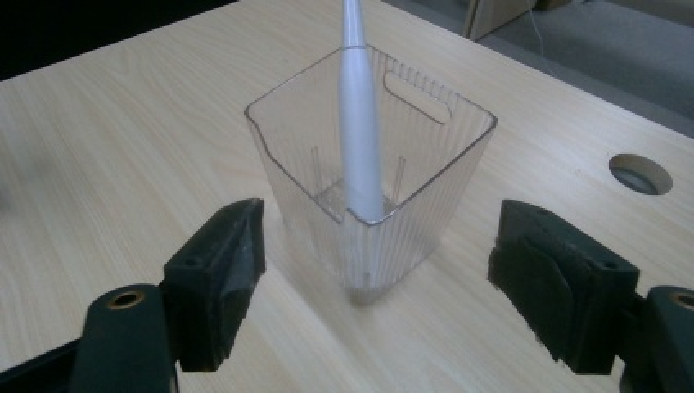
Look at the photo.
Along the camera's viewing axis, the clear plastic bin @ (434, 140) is 220mm out.
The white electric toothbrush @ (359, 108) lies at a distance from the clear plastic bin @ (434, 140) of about 51mm.
